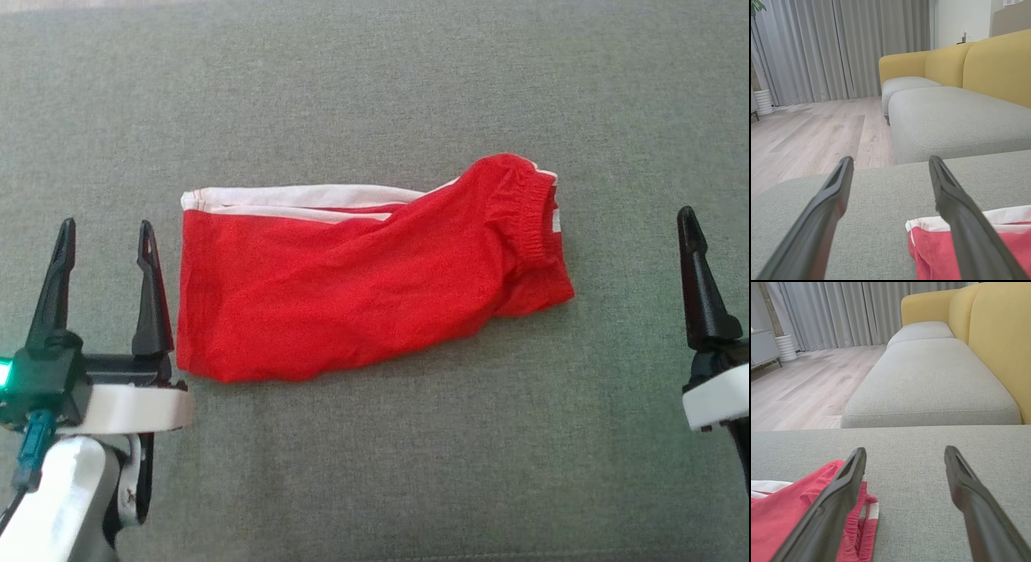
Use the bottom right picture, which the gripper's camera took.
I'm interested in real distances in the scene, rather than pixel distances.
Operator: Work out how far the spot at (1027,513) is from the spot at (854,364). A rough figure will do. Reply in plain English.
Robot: The 3D distance between the spot at (1027,513) and the spot at (854,364) comes to 252 cm.
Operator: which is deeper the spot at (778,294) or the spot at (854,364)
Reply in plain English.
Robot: Measured from the camera, the farther of the spot at (778,294) and the spot at (854,364) is the spot at (778,294).
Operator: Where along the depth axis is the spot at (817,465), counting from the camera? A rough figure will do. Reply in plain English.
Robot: The spot at (817,465) has a depth from the camera of 34 cm.
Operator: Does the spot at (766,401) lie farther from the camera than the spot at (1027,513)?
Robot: Yes.
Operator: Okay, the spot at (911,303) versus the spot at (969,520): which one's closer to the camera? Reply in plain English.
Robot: In the depth comparison of the spot at (911,303) and the spot at (969,520), the closer one is the spot at (969,520).
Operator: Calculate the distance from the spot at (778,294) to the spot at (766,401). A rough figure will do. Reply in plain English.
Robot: Between the spot at (778,294) and the spot at (766,401), the distance is 261 cm.
